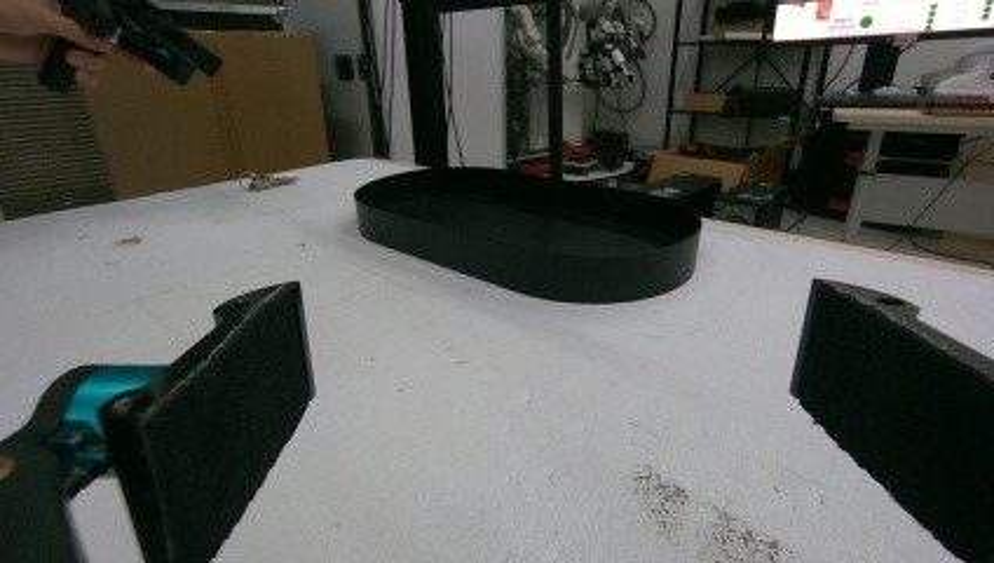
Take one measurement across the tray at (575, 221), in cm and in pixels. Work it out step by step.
Actual size ≈ 25.0 cm
Edge pixels: (357, 206), (695, 263)
Size in the image = sqrt((695 - 357)^2 + (263 - 206)^2) = 343 px
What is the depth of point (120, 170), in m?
1.27
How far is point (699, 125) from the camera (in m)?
2.99
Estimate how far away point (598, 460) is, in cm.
18.1
